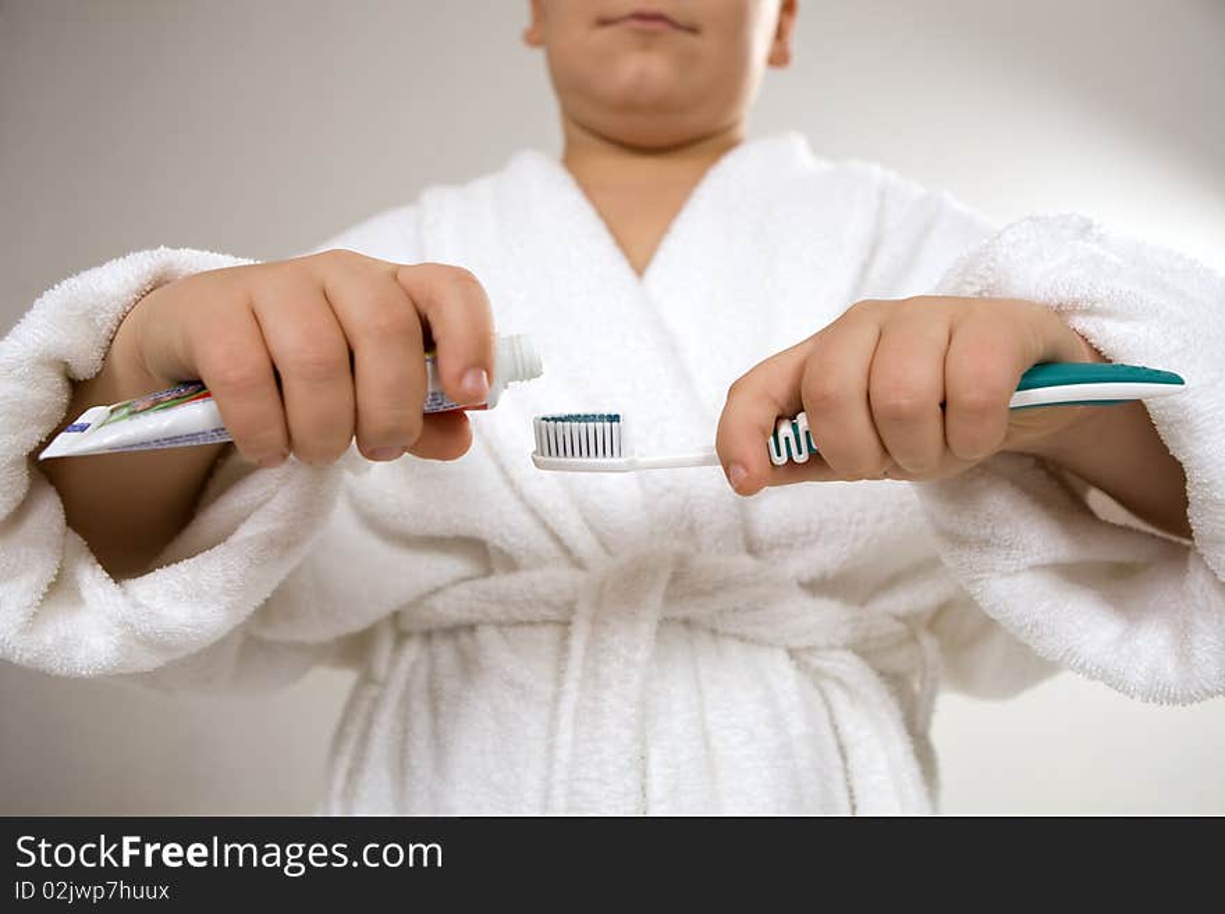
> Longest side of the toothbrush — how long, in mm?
Around 188 mm long.
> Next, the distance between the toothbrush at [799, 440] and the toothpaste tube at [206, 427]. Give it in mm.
I'd say 168 mm.
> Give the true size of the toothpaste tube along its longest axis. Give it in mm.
143 mm.
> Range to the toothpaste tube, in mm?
454 mm or so.
